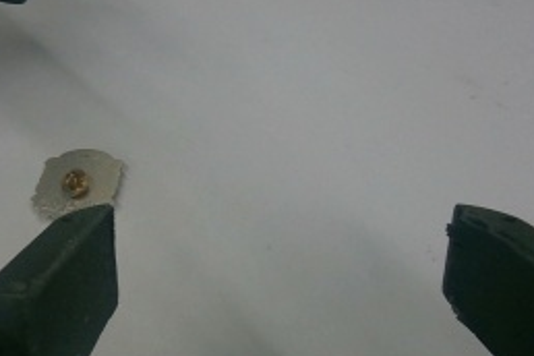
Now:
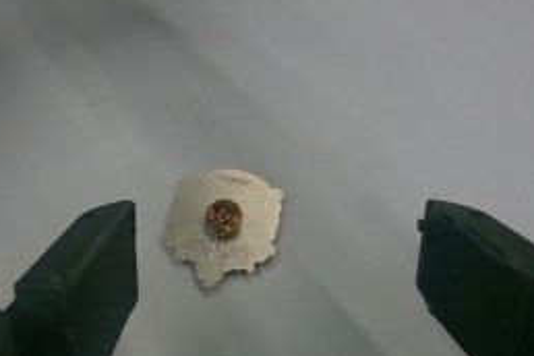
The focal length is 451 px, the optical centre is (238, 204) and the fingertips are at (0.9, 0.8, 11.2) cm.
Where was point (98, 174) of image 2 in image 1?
out of view
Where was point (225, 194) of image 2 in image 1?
[77, 165]
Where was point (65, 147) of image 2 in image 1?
out of view
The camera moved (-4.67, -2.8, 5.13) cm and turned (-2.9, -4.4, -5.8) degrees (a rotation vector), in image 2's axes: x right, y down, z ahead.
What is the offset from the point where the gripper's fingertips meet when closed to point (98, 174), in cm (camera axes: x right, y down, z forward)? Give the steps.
In image 1: out of view, so can't triangulate
Depth ~ 15.0 cm
Right of the camera = (x - centre x) * depth / focal length = (98 - 238) * 15.0 / 451 = -4.7 cm
Down from the camera = (y - centre y) * depth / focal length = (174 - 204) * 15.0 / 451 = -1.0 cm
From the fingertips = (right, down, depth) - fingertips = (-4.7, -1.0, 15.0) - (0.9, 0.8, 11.2) = (-5.6, -1.8, 3.8) cm
Between the fingers? no
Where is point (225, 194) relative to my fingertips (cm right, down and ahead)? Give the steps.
In image 1: (77, 165)
Lens distortion: small
Without the rotation = (77, 165) rotated by (2.9, 4.4, 5.8) degrees = (120, 129)
Disparity in x = 120 - 225 = -105 px
Pixels from centre = 120 - 238 = -118 px
Depth = (focal length * move right - pixels from centre * move ahead) / disparity = (451 * (-4.67) - (-118) * 5.13) / (-105) = (-2106.17 - (-605.34)) / (-105) = -1500.83 / (-105) = 14.3 cm
Right of the camera = (x - centre x) * depth / focal length = (225 - 238) * 14.3 / 451 = -0.4 cm
Down from the camera = (y - centre y) * depth / focal length = (194 - 204) * 14.3 / 451 = -0.3 cm
From the fingertips = (right, down, depth) - fingertips = (-0.4, -0.3, 14.3) - (0.9, 0.8, 11.2) = (-1.3, -1.1, 3.1) cm
Between the fingers? no
